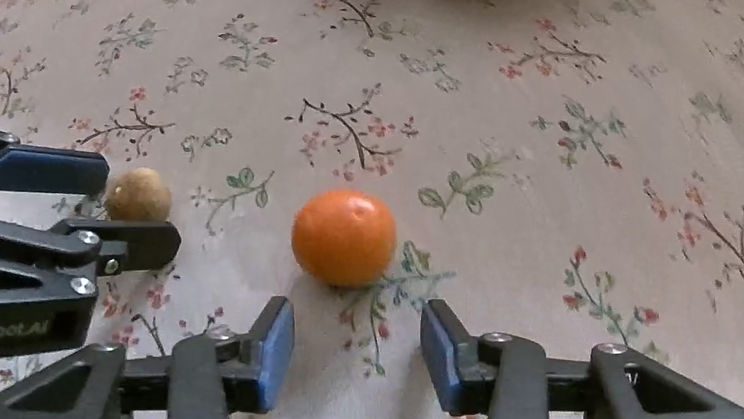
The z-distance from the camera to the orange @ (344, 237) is 162 millimetres.
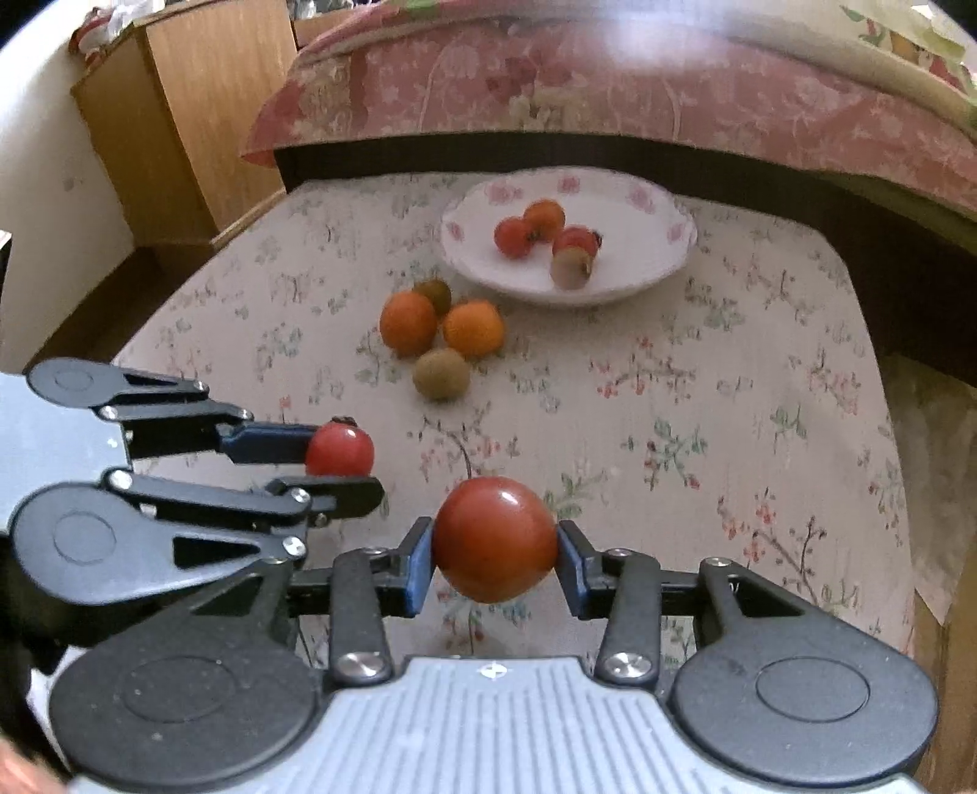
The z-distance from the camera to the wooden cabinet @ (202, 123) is 588 millimetres.
